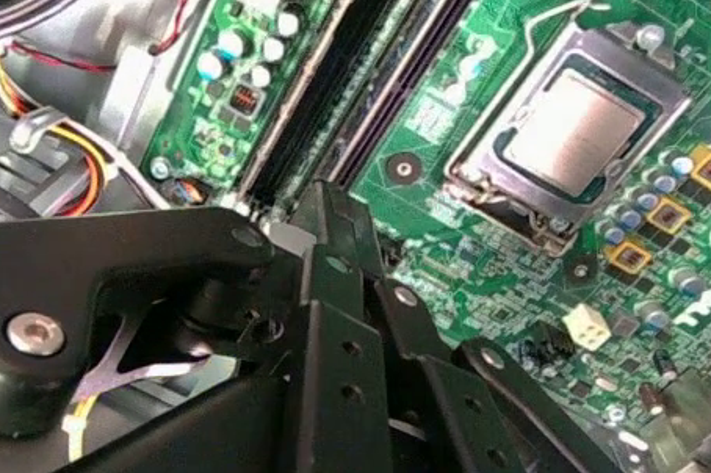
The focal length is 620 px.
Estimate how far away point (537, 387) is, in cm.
12.0
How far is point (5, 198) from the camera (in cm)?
16.4
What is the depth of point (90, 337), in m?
0.08
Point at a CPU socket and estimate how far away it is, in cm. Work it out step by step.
Position in the image: (542, 165)
Edges: (494, 219), (636, 52)
Apparent size = sqrt((636 - 494)^2 + (219 - 52)^2) = 219 px
True size: about 6.6 cm
Distance from the camera = focal length * true size / apparent size = 620 * 6.6 / 219 = 18.7 cm
